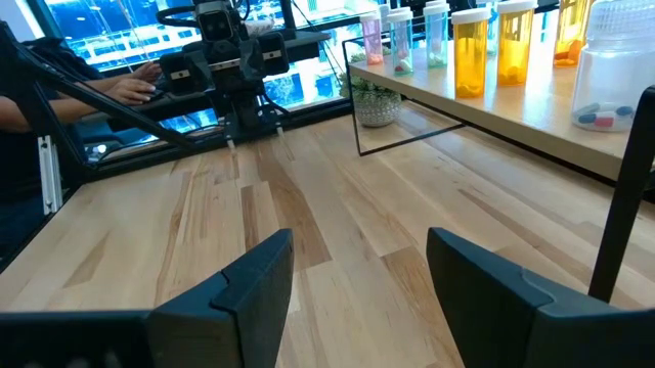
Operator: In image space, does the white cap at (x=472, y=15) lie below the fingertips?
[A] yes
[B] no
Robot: B
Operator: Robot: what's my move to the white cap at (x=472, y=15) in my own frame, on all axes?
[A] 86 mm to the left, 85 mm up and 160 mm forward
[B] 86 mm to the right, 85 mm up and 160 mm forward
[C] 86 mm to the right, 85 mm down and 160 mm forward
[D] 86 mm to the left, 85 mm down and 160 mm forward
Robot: B
